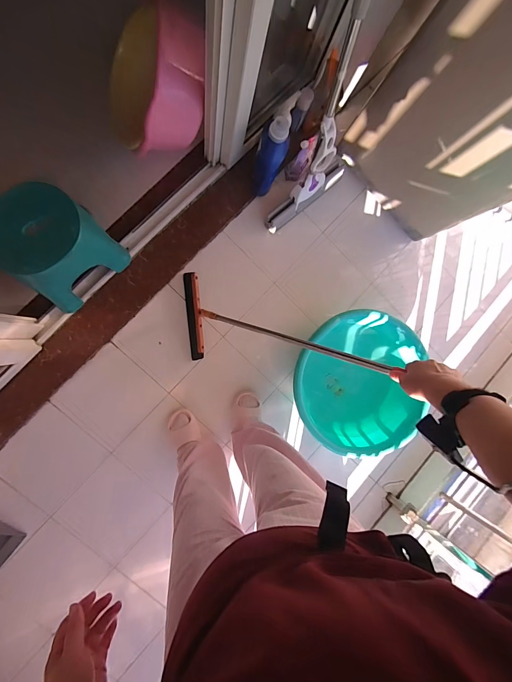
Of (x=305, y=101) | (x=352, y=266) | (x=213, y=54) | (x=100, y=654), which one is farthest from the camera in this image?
(x=352, y=266)

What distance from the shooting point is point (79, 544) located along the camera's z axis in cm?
120.3

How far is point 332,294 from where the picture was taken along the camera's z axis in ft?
4.519

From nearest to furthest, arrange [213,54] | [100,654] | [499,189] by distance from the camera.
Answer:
[100,654] → [213,54] → [499,189]

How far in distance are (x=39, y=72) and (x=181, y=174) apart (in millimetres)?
924

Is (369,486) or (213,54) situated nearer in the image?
(213,54)

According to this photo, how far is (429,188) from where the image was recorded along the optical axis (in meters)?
1.115

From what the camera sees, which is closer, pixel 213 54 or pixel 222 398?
pixel 213 54

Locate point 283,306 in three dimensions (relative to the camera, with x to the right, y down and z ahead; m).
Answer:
(0.115, -0.141, 1.328)

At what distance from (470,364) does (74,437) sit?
1706 millimetres

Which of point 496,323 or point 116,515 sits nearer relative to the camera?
point 116,515

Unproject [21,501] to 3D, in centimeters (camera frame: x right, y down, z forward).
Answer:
(-84.5, 57.7, 116.4)

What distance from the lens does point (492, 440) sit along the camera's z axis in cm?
36.2

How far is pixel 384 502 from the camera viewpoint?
54.77 inches

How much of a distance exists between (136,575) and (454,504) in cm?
123.5

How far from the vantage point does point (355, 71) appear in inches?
45.59

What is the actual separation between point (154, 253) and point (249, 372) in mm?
583

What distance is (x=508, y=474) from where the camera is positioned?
32.8cm

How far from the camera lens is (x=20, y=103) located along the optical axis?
1419mm

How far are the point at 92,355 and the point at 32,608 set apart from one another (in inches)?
36.64

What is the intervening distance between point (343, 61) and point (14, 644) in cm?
206.0

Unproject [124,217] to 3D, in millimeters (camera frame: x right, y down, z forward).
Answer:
(-487, -456, 1196)

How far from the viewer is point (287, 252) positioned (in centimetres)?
131.9
